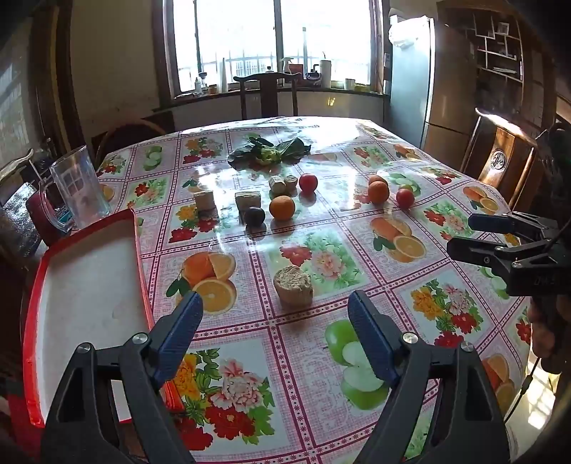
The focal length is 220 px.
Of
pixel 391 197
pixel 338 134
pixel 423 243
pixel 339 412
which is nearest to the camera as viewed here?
pixel 339 412

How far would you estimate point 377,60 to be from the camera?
1.288 meters

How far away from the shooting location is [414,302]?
0.188 metres

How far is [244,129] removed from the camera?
51.9 cm

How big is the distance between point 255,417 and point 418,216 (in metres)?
0.344

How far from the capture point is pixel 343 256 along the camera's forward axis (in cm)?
24.5

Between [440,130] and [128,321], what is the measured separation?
5.794 feet

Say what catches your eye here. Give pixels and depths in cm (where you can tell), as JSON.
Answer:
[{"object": "dark plum", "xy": [254, 216], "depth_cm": 28.3}, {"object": "red-rimmed tray", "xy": [137, 257], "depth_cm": 21.1}, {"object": "pale crumbly block", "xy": [293, 286], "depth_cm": 18.5}, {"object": "clear jug", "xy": [80, 186]}, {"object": "red fruit", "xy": [308, 183], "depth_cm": 33.9}]

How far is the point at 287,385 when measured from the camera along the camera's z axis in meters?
0.142

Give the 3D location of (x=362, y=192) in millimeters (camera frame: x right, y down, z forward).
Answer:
(151, -72, 352)

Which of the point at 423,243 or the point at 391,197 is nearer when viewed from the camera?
the point at 423,243

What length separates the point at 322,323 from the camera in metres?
0.184

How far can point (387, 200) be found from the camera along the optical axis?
13.07 inches

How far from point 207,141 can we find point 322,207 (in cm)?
33.9

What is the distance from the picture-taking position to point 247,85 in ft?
4.272

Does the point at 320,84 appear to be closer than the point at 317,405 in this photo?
No

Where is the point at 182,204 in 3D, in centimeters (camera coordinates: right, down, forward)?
(-15.4, -5.1, 34.4)

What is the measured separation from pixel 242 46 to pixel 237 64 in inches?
6.84
